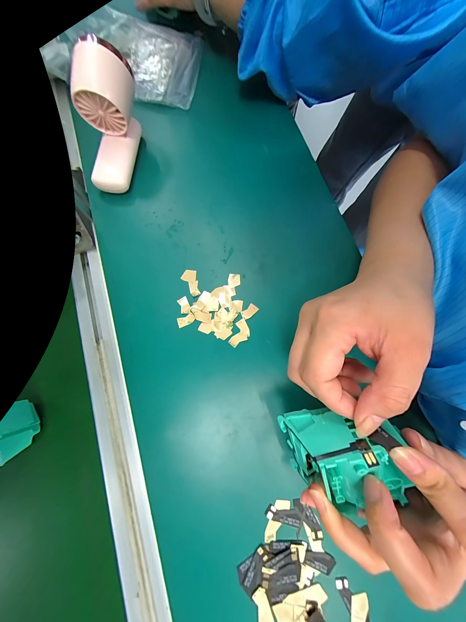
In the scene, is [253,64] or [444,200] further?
[253,64]

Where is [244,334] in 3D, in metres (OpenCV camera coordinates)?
(0.013, 0.026, 0.241)

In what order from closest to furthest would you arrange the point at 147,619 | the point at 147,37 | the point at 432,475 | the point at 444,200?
the point at 432,475 → the point at 444,200 → the point at 147,619 → the point at 147,37

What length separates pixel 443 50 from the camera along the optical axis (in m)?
0.180

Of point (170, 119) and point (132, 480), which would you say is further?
point (170, 119)

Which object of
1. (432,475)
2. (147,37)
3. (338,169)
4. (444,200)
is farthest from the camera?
(338,169)

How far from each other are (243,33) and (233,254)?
11.25 inches

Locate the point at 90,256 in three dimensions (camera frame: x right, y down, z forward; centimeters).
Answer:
(-17.6, -6.7, 26.6)

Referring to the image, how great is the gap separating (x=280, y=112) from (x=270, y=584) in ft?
1.796

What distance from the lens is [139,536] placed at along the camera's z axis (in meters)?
0.202

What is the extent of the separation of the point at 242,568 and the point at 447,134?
429 mm

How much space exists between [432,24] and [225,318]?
32.8 cm

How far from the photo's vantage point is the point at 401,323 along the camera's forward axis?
0.416 feet

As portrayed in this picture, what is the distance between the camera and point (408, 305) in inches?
5.10

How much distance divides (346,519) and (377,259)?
7.38 inches

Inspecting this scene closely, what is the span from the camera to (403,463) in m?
0.123

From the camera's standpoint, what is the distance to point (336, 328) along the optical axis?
5.17 inches

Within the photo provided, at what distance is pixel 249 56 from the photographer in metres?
0.262

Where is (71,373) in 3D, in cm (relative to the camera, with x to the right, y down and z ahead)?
(-20.1, 7.8, 26.9)

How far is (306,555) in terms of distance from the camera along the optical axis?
19.7 cm

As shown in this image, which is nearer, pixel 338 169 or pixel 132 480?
pixel 132 480

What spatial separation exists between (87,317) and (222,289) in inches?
6.21

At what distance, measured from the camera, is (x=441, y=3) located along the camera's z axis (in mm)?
189
